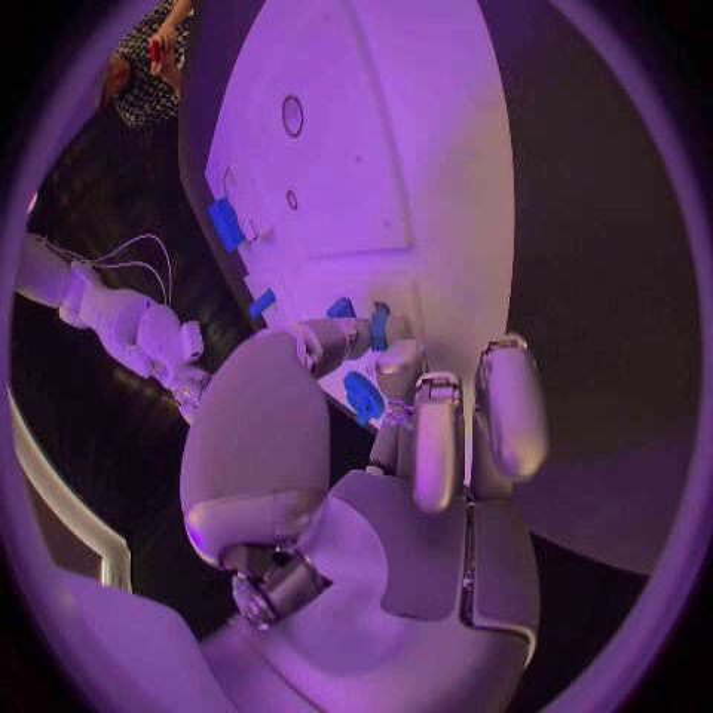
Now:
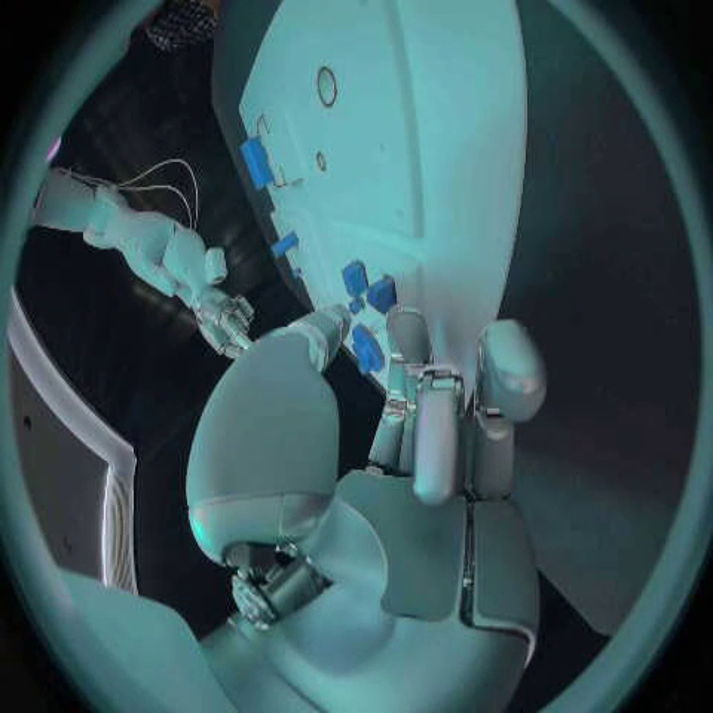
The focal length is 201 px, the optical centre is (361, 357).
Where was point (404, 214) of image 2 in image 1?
[391, 224]
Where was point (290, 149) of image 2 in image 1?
[259, 198]
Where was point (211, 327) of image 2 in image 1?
[191, 407]
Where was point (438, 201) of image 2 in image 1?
[426, 200]
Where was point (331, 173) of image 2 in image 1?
[305, 208]
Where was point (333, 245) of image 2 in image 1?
[313, 291]
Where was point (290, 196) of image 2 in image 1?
[262, 250]
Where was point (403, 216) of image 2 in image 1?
[390, 226]
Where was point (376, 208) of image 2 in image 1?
[359, 228]
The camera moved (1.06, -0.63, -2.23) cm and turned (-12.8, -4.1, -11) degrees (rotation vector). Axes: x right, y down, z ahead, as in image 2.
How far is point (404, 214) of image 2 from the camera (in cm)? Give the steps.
Same point in image 1: (391, 224)
Lens distortion: too large to triangulate
Depth by eye: about 10.5 cm
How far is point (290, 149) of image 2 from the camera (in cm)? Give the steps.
Same point in image 1: (259, 198)
Lens distortion: too large to triangulate
Depth by eye: about 15.6 cm
